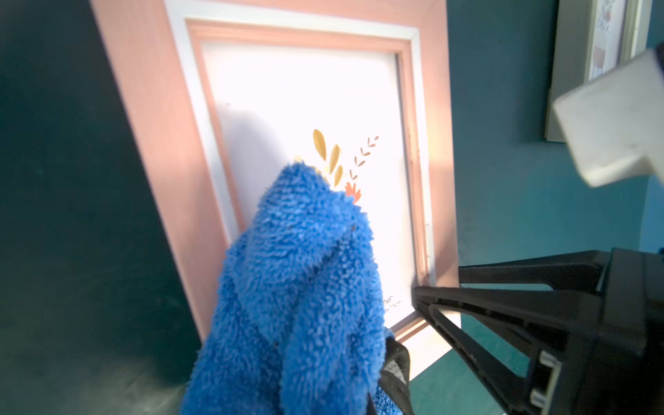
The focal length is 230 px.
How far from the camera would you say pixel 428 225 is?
0.460 ft

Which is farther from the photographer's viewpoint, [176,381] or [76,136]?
[176,381]

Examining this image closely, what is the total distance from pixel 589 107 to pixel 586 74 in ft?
0.64

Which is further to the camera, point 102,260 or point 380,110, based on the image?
point 380,110

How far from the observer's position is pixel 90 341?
8.6 centimetres

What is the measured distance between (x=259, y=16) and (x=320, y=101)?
0.120ft

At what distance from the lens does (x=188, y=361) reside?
0.10m

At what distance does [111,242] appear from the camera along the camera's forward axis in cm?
8.6

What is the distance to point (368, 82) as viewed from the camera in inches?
4.63

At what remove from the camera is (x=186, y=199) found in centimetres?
8.3

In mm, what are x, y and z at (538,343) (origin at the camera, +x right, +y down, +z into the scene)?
(84, 48, 93)

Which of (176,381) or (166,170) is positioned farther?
(176,381)

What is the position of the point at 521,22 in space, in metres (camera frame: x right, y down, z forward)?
(0.148, -0.139, 0.178)

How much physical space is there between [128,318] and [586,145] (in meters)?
0.17

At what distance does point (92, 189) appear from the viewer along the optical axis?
0.268ft

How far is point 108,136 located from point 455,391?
27.8 centimetres

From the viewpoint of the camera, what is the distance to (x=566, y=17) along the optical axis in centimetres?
18.9
